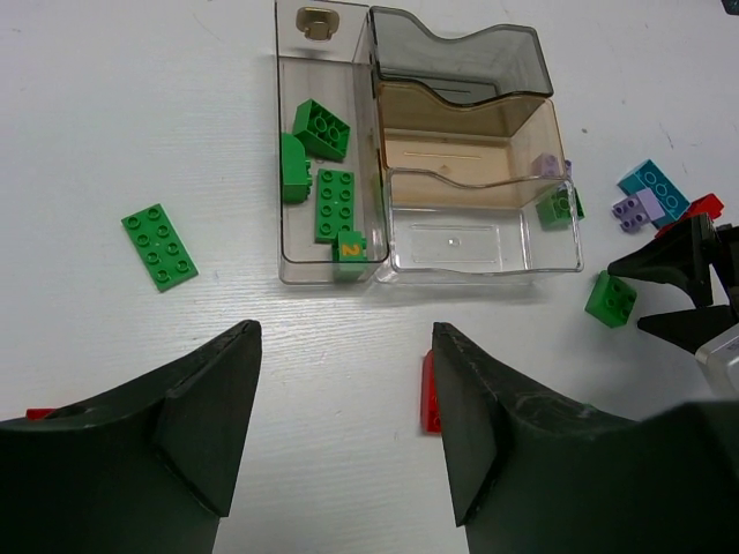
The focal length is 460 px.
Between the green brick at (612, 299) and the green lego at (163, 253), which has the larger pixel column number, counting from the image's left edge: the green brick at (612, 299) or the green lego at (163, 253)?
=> the green brick
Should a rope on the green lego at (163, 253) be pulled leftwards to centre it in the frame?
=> no
